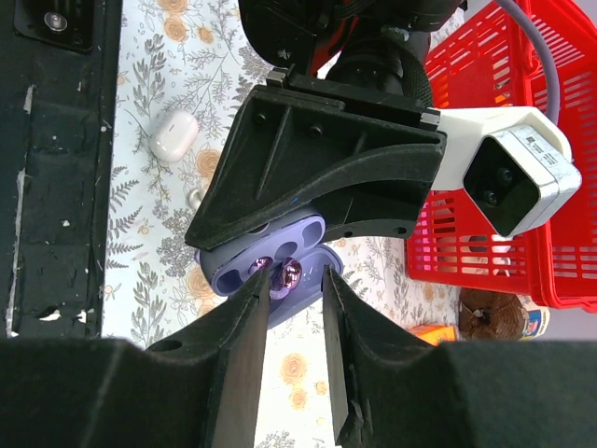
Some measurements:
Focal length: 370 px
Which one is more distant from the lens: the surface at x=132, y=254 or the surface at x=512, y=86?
Probably the surface at x=512, y=86.

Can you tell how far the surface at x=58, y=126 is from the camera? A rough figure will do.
That's 38 cm.

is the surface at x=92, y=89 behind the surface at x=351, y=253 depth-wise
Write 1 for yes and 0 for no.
0

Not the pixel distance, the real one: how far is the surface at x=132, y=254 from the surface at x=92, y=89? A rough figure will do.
I'd say 19 cm.

